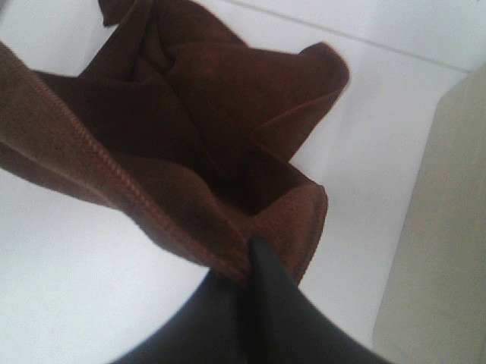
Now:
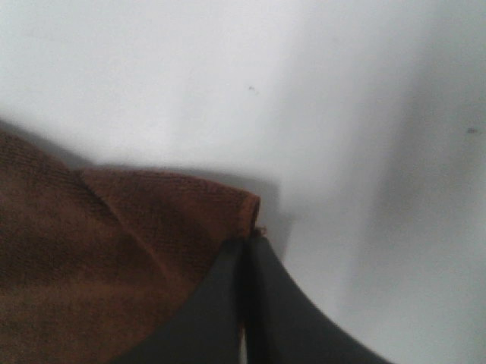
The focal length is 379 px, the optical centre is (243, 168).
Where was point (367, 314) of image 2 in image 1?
[330, 186]
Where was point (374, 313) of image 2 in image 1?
[333, 185]
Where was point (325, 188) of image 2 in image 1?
[317, 138]
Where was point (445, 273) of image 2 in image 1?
[358, 172]
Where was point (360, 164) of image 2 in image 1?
[330, 131]
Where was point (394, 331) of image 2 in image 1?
[340, 193]
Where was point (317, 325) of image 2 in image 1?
on the gripper
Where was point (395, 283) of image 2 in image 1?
[341, 175]
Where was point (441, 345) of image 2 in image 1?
[357, 199]
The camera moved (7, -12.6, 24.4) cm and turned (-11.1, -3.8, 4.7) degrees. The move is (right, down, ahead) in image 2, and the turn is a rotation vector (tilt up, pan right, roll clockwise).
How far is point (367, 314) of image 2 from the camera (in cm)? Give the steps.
Match in image 1: (330, 186)
Lens distortion: small
Without the rotation = (330, 186) rotated by (11.1, 3.8, -4.7) degrees = (356, 103)
Shift in y = 103 - 314 = -211 px
Pixels from centre = 103 - 168 = -65 px
Depth = (focal length * move down - pixels from centre * move ahead) / shift = (379 * (-12.6) - (-65) * 24.4) / (-211) = (-4775.4 - (-1586)) / (-211) = -3189.4 / (-211) = 15.1 cm
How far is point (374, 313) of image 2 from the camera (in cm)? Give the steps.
Match in image 1: (333, 185)
Lens distortion: small
Without the rotation = (333, 185) rotated by (11.1, 3.8, -4.7) degrees = (359, 102)
Shift in y = 102 - 313 = -211 px
Pixels from centre = 102 - 168 = -66 px
Depth = (focal length * move down - pixels from centre * move ahead) / shift = (379 * (-12.6) - (-66) * 24.4) / (-211) = (-4775.4 - (-1610.4)) / (-211) = -3165 / (-211) = 15.0 cm
